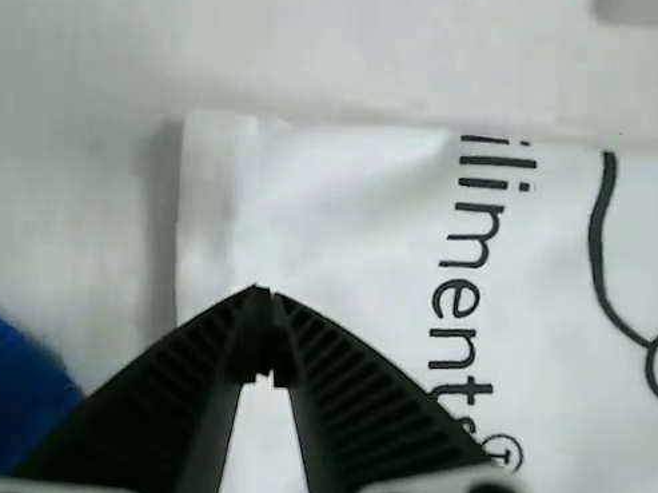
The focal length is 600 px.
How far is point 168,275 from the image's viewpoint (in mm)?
175

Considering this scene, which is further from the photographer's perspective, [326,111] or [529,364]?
[529,364]

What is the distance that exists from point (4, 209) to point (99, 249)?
2.7 centimetres

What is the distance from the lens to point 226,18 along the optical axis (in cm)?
15.1

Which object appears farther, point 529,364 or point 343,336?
point 529,364

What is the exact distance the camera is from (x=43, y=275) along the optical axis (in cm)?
16.6

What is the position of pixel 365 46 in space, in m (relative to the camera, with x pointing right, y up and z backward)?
(0.009, 0.052, -0.156)

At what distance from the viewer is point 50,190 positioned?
16.1 cm

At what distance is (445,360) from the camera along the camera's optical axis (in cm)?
19.4

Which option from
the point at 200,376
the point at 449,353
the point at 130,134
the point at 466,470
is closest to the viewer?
the point at 466,470

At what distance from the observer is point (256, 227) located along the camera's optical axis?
172 millimetres

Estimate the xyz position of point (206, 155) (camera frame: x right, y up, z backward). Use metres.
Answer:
(-0.034, 0.025, -0.165)

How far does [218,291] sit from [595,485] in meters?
0.139

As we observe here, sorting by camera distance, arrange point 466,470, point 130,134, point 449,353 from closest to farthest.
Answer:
point 466,470 → point 130,134 → point 449,353

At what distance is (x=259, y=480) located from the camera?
0.609ft

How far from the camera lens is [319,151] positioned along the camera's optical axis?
172 mm

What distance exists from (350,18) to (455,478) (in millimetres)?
114

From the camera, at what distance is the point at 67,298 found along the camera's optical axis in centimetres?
16.9

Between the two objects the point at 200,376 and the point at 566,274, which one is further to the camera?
the point at 566,274

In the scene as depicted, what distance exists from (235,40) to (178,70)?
0.017m

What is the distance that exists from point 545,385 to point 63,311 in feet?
0.489

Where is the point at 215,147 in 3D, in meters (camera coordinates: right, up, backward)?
(-0.031, 0.027, -0.164)

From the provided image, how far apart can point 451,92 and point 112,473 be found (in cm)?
12.9
